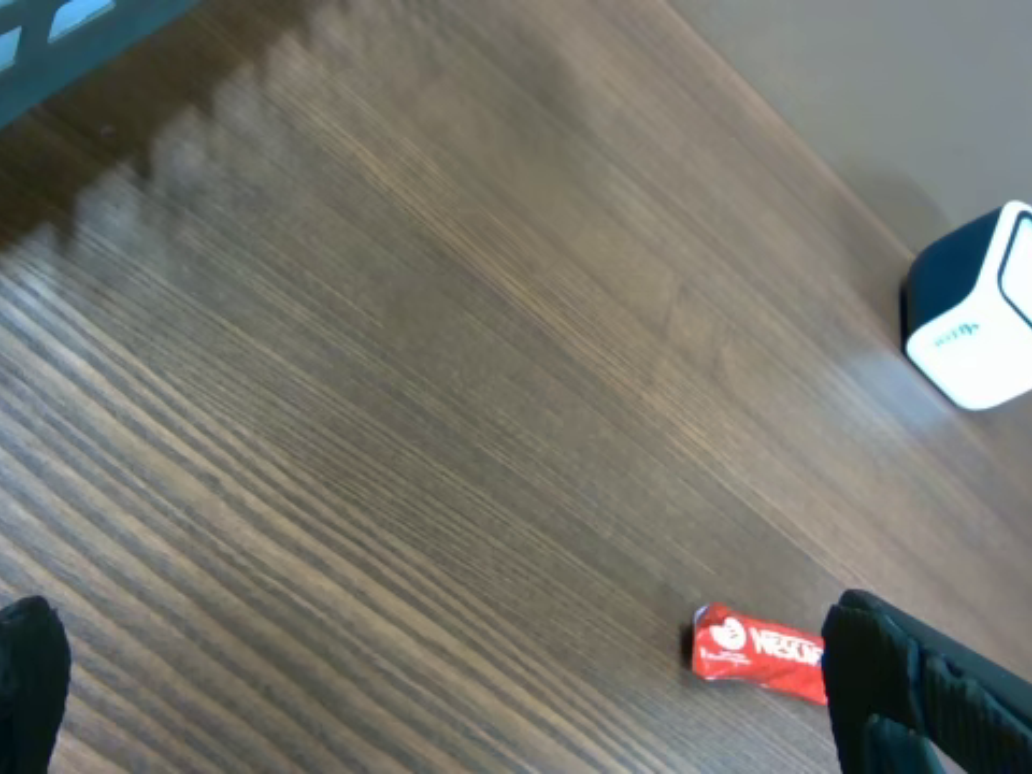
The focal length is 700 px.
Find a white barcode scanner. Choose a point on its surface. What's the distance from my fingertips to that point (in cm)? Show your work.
Where the fingertips would meet: at (454, 636), depth ≈ 9.5 cm
White barcode scanner: at (992, 282), depth ≈ 45.9 cm
Ahead = object depth - fingertip depth = 45.9 - 9.5 = 36.4 cm
Right of the fingertips ≈ 35.3 cm
Down from the fingertips ≈ -10.4 cm
Distance = sqrt(ahead^2 + right^2 + down^2) = sqrt(36.4^2 + 35.3^2 + (-10.4)^2) = 51.8 cm
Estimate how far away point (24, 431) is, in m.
0.177
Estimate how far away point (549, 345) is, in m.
0.296
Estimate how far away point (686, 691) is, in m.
0.258
